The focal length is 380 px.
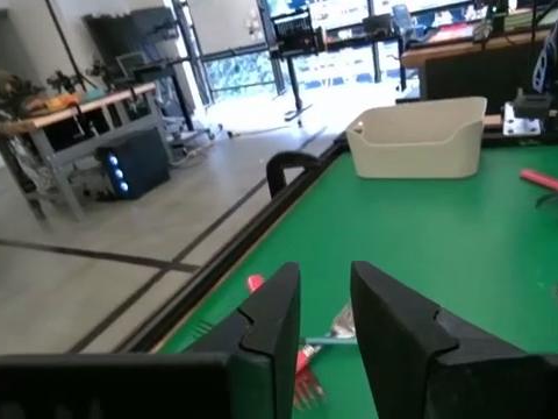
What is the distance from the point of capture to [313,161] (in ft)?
2.096

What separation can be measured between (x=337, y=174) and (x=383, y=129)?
0.123 meters

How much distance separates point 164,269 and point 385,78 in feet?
10.885

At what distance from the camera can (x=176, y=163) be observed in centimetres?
383.0

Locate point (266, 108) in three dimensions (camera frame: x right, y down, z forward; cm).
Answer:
(-15.3, -126.6, 476.5)

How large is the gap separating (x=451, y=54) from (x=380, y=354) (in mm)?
1819

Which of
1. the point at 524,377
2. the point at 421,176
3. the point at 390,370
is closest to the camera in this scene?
the point at 524,377

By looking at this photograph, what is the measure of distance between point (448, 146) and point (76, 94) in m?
3.439

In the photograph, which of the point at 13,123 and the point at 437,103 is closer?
the point at 437,103

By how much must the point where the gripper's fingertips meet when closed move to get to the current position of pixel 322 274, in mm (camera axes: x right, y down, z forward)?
(33, 49, 291)

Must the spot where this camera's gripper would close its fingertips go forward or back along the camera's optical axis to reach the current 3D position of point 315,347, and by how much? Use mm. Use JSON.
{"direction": "forward", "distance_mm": 191}

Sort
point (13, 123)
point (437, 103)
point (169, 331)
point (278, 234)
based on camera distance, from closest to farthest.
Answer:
point (169, 331)
point (278, 234)
point (437, 103)
point (13, 123)

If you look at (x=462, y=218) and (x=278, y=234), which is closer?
(x=462, y=218)

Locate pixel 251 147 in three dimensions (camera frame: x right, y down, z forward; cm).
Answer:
(-28.4, -64.7, 394.5)

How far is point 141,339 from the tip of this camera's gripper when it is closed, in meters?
0.294

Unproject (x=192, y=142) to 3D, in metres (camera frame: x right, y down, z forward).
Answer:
(-0.978, -0.754, 4.290)

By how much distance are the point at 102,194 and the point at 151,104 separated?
0.970 meters

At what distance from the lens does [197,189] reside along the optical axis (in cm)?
318.7

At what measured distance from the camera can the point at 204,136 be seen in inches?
173.53

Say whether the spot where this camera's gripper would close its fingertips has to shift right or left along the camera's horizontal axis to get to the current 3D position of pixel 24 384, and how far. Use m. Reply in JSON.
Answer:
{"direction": "left", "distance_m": 0.037}

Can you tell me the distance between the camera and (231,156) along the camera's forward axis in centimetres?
379.0

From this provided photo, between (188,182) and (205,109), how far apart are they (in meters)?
2.105

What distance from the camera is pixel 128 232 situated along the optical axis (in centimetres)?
270.7

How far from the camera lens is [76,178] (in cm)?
328.2

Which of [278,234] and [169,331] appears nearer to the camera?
[169,331]

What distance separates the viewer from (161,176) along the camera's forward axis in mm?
3515

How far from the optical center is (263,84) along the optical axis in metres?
4.900
